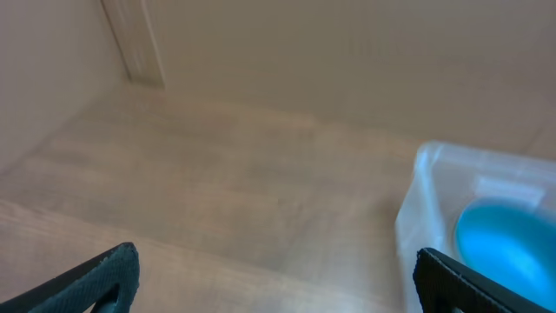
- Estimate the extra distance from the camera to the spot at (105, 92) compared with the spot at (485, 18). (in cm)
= 22.3
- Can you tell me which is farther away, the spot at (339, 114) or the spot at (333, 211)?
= spot at (339, 114)
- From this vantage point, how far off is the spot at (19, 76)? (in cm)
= 48.5
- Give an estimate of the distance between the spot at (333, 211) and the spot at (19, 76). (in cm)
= 58.9
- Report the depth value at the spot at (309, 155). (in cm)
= 56.5
